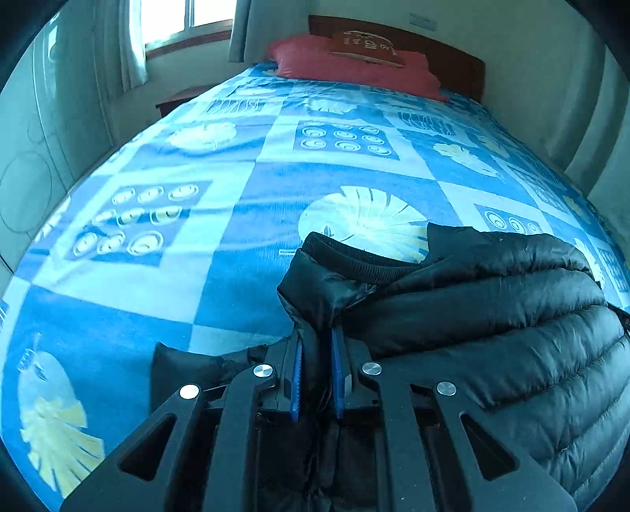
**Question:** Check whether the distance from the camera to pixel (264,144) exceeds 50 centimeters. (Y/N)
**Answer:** N

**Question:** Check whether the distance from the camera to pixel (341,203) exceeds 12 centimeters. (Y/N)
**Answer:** Y

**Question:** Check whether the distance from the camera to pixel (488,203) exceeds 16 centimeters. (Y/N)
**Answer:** Y

